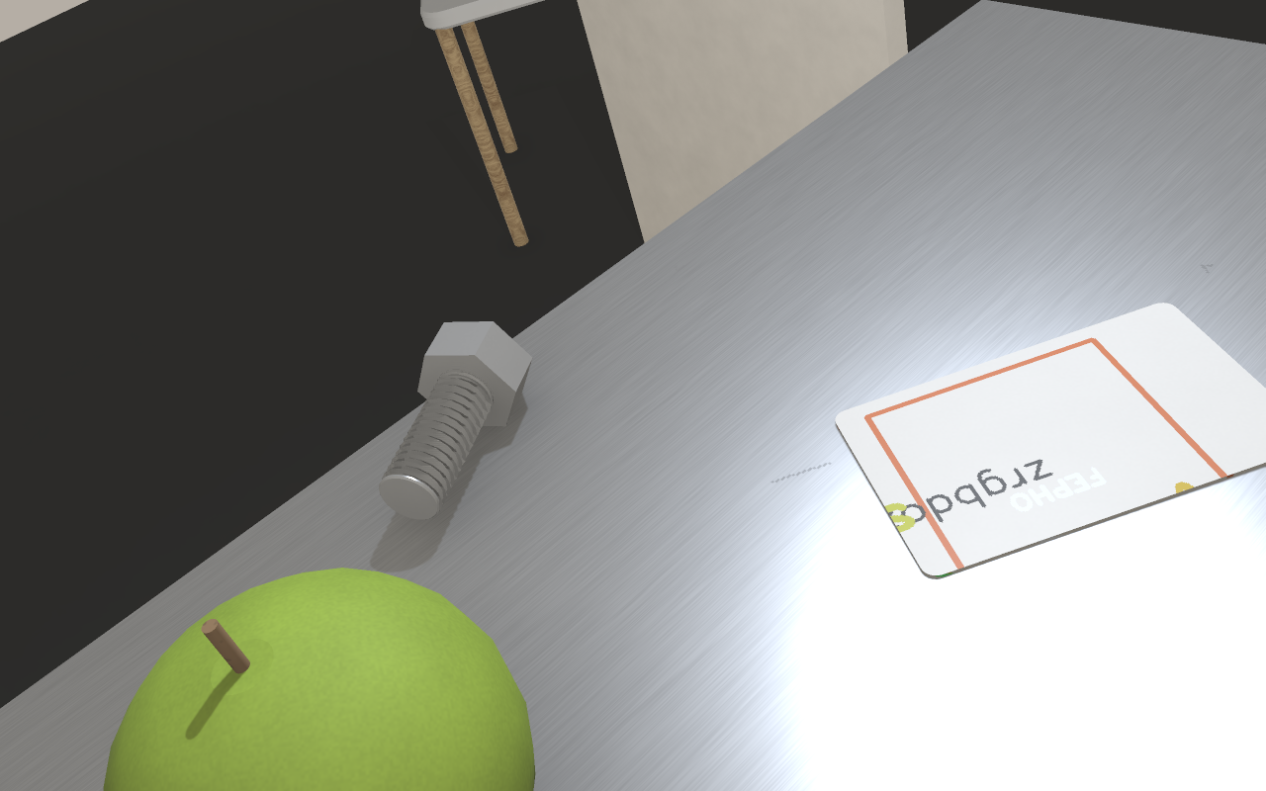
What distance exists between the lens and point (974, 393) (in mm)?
259

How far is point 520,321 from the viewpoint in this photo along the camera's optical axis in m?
1.894

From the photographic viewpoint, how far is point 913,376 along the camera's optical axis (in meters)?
0.269

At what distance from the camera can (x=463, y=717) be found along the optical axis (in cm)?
16.8

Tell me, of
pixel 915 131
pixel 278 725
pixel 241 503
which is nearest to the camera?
pixel 278 725

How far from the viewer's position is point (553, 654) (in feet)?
0.764

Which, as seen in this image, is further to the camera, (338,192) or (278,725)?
(338,192)

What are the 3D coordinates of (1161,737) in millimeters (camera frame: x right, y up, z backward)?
(90, -58, -189)

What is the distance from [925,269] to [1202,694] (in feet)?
0.452

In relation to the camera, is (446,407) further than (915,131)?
No

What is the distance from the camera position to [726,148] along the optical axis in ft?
5.225

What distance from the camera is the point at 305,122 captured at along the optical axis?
2752 millimetres

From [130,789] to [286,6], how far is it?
3681mm

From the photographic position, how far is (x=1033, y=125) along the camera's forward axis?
0.338 m

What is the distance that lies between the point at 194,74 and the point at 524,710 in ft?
11.174

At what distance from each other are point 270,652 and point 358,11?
3.401m

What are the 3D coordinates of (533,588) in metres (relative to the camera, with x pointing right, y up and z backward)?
(-0.022, -0.043, -0.247)
